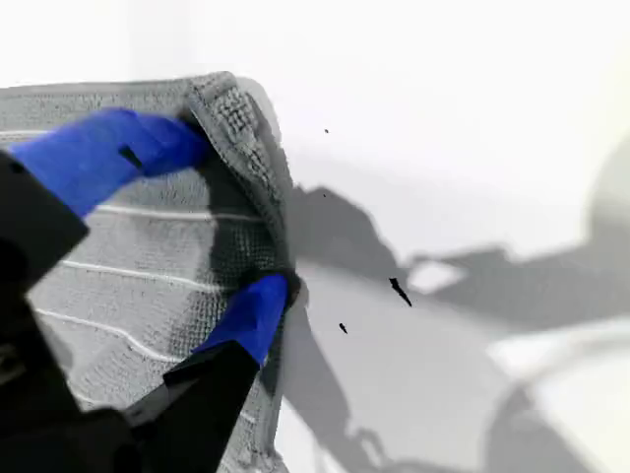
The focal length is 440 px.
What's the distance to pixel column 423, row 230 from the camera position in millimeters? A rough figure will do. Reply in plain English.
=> Pixel column 423, row 230 has a depth from the camera of 110 mm.
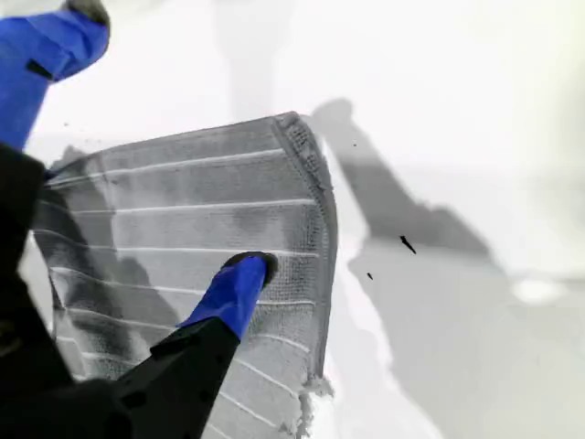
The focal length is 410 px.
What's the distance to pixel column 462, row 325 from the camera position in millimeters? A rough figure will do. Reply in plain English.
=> Pixel column 462, row 325 has a depth from the camera of 159 mm.
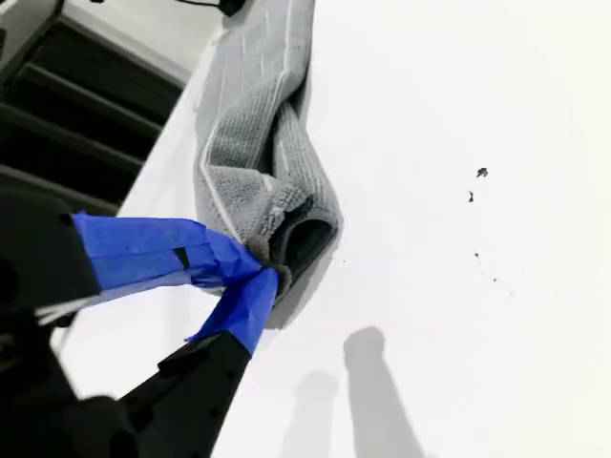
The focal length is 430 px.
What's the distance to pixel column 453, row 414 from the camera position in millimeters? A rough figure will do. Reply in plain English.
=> Pixel column 453, row 414 has a depth from the camera of 116 mm.
